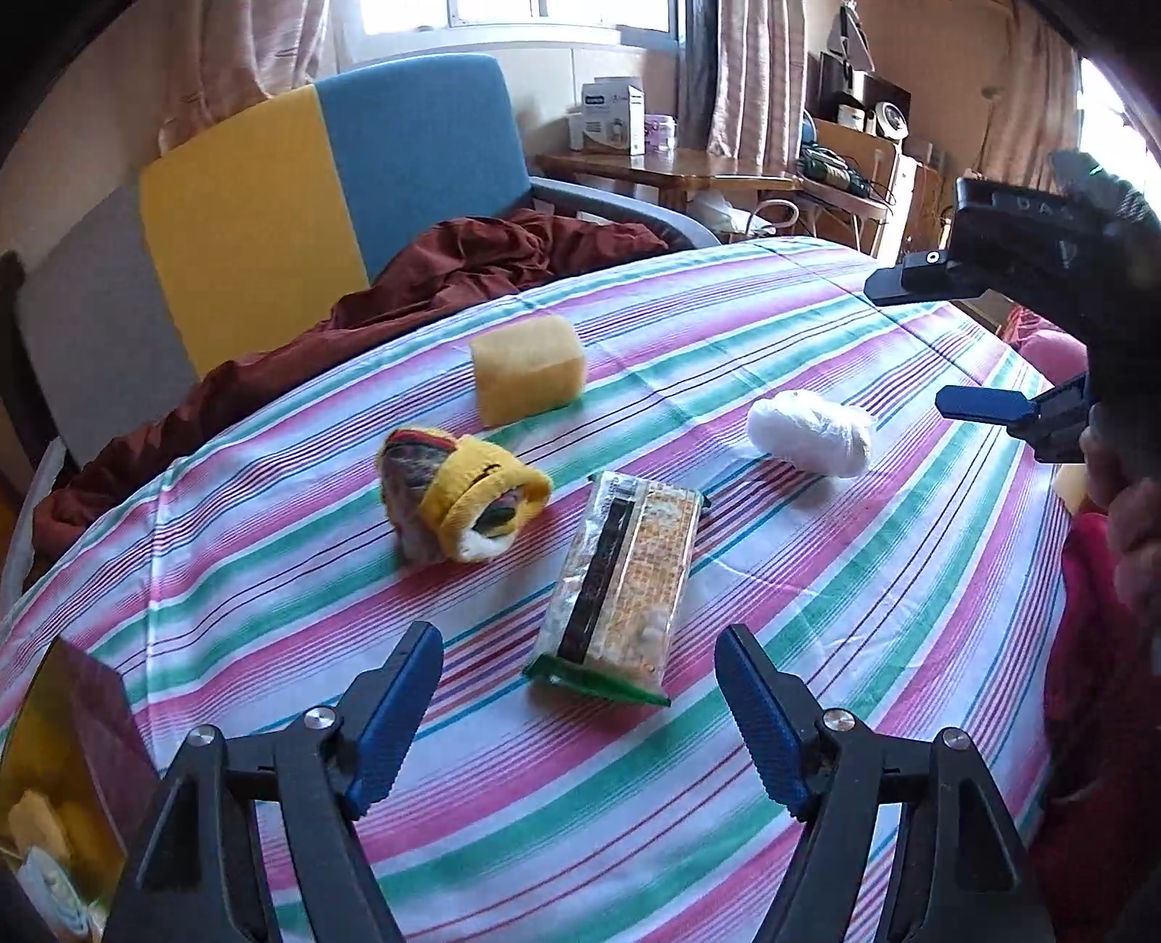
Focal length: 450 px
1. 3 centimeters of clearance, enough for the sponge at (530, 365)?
no
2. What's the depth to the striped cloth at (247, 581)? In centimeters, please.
That's 18.7 centimeters.
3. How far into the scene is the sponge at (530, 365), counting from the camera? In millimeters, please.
Looks like 238 millimeters.
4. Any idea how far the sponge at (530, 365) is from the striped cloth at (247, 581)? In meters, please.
It's about 0.197 meters.
